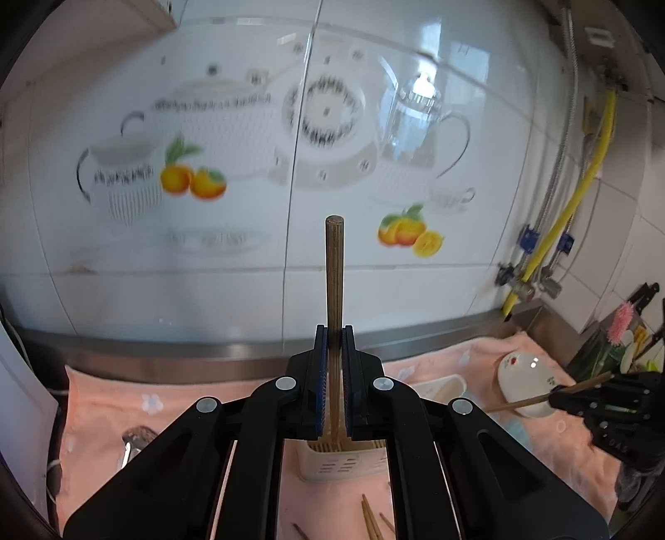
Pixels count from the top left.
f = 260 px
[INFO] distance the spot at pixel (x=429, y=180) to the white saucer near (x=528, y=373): 50.0 cm
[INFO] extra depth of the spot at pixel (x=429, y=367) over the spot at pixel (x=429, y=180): 14.4 cm
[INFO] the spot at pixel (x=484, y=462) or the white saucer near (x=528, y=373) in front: the spot at pixel (x=484, y=462)
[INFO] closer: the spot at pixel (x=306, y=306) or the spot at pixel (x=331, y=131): the spot at pixel (x=331, y=131)
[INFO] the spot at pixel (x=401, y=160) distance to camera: 24.1 cm
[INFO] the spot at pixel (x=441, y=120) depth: 22.7 cm
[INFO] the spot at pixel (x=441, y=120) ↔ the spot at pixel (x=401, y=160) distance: 6.9 cm
